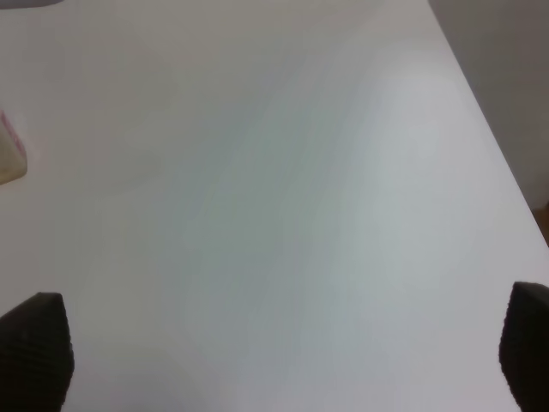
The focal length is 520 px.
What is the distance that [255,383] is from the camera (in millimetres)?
312

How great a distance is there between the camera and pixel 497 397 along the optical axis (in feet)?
1.006

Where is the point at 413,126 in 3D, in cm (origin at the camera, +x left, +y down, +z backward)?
(-12.3, -7.2, -45.4)

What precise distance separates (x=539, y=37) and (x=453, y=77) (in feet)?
2.011

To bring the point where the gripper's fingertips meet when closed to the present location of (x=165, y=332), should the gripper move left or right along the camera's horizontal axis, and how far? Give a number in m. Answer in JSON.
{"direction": "left", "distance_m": 0.074}

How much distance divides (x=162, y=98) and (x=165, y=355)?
0.244 meters

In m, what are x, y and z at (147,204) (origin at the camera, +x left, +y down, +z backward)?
(0.096, -0.004, -0.396)

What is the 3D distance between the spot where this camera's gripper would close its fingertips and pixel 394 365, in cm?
22.1

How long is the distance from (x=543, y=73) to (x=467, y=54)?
172mm

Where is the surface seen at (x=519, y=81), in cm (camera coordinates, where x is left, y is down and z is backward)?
(-49.4, -25.5, -104.7)

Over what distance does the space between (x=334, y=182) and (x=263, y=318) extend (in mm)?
131

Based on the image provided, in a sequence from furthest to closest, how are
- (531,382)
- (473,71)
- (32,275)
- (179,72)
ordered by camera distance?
(473,71), (179,72), (32,275), (531,382)

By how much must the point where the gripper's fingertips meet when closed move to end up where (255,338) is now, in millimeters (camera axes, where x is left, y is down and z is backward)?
(16, 52, -210)

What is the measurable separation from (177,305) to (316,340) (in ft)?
0.309

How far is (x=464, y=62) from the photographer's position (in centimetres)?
100.4

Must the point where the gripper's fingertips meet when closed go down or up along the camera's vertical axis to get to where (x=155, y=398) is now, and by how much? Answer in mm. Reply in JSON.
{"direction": "down", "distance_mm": 80}

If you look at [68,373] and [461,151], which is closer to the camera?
[68,373]

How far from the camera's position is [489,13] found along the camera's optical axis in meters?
0.932

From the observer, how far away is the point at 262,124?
0.453 metres

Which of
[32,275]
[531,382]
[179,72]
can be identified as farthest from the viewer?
[179,72]

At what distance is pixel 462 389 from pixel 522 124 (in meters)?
0.975

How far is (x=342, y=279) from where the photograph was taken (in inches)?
14.06

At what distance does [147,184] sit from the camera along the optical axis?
40.9 cm

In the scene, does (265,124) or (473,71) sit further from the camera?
(473,71)

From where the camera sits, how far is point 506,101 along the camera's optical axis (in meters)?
1.082

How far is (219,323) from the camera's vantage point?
1.104ft
